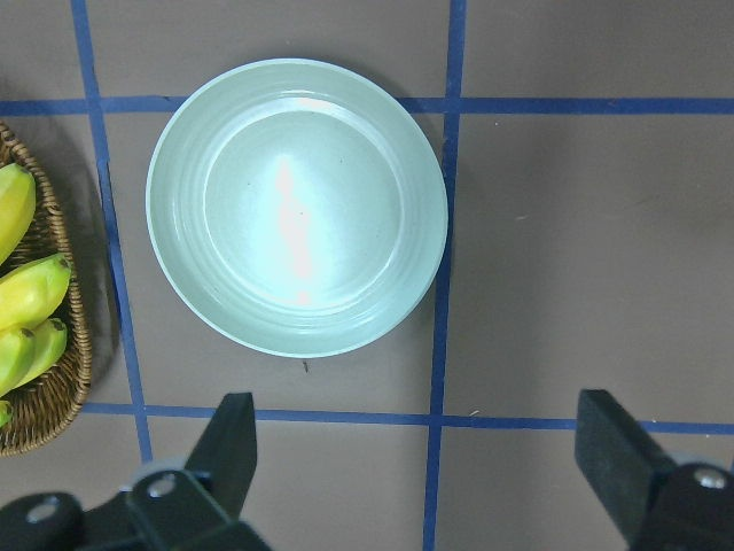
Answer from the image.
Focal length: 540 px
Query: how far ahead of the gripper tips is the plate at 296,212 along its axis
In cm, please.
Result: 21.9cm.
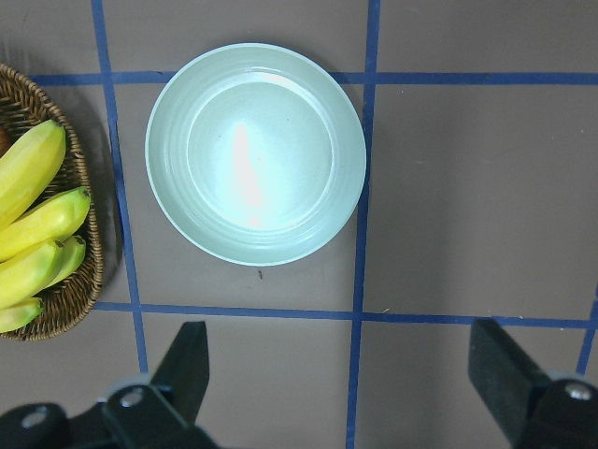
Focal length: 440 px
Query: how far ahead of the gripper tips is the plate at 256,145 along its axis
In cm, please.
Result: 25.9cm.
